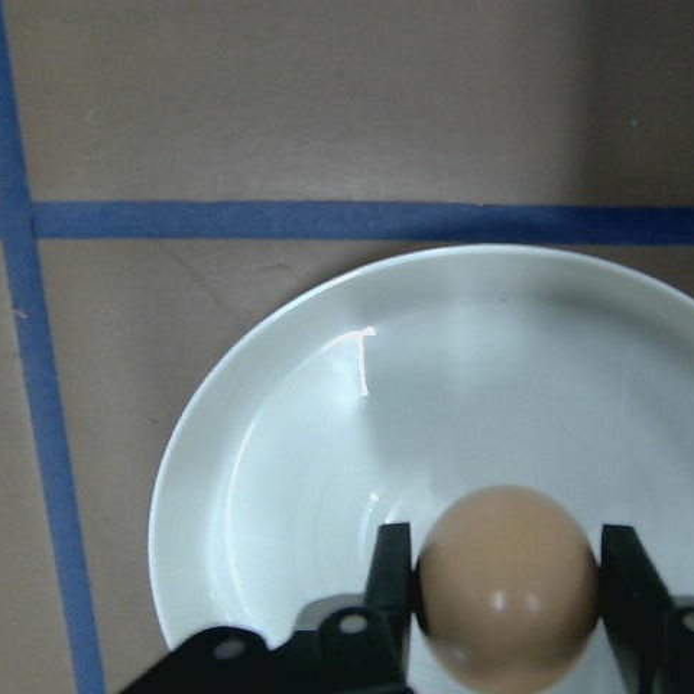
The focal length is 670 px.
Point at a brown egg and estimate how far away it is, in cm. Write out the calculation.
Position in the image: (508, 586)
Edges: (420, 589), (596, 589)
Size in pixels = 596 - 420 = 176 px
Real size ≈ 3.5 cm
Distance from the camera = focal length * real size / size in pixels = 670 * 3.5 / 176 = 13.3 cm
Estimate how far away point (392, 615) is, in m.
0.115
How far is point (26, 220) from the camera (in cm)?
17.9
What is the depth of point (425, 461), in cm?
18.7
